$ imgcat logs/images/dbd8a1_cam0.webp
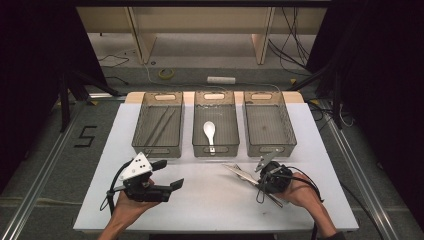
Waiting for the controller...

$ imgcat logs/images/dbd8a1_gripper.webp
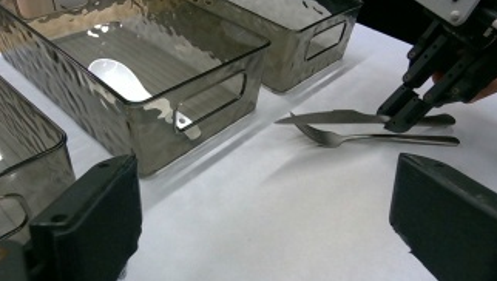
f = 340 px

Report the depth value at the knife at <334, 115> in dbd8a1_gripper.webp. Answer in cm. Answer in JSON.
{"answer_cm": 33.2}
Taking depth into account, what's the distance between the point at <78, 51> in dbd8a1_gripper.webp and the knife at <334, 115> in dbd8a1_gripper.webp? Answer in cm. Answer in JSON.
{"answer_cm": 30.2}
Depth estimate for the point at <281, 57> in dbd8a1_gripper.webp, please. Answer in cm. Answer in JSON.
{"answer_cm": 35.5}
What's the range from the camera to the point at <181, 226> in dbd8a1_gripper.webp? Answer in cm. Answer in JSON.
{"answer_cm": 24.1}
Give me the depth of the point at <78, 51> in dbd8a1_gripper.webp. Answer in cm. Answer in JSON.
{"answer_cm": 39.2}
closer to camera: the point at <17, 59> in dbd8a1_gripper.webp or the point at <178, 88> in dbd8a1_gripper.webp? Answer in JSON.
{"answer": "point at <178, 88> in dbd8a1_gripper.webp"}
